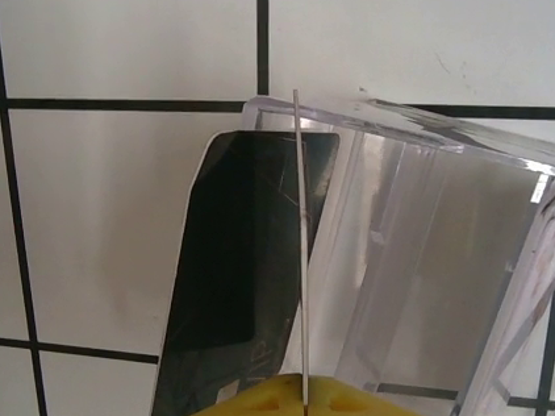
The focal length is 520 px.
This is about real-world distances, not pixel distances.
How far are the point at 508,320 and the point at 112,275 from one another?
14.6 centimetres

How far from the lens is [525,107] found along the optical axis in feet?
0.52

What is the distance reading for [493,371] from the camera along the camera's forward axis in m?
0.18

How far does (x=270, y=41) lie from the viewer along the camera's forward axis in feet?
0.56

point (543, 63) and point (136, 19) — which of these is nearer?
point (543, 63)

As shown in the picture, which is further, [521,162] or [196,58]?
[196,58]

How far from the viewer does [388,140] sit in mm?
168

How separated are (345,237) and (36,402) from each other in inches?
6.16

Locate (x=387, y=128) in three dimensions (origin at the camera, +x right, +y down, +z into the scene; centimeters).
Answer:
(3.4, -2.5, 16.0)

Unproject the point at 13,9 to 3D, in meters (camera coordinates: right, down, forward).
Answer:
(-0.093, -0.070, 0.187)

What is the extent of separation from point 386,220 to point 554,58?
0.232 ft

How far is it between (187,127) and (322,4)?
0.06 m

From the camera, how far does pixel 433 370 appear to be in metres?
0.18

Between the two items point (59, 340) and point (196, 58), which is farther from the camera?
point (59, 340)

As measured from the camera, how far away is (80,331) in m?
0.21

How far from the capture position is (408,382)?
0.19m

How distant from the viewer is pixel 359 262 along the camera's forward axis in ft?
0.59
